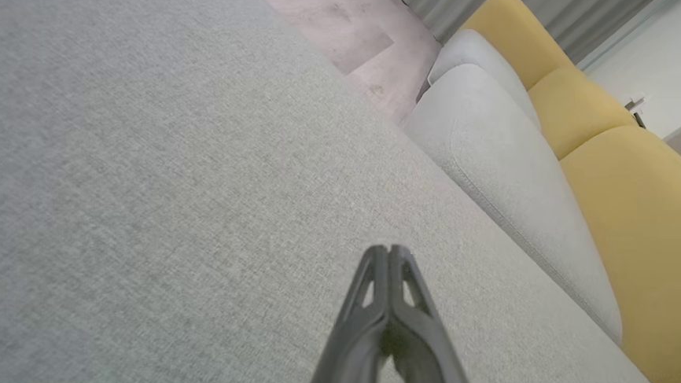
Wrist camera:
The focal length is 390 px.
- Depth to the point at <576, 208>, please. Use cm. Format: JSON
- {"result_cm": 96.8}
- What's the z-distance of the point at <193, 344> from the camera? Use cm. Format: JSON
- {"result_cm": 14.2}
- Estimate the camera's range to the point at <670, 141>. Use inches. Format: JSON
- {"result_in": 59.4}
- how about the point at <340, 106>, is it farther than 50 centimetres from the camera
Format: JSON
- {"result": false}
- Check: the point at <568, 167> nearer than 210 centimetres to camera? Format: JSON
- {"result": true}
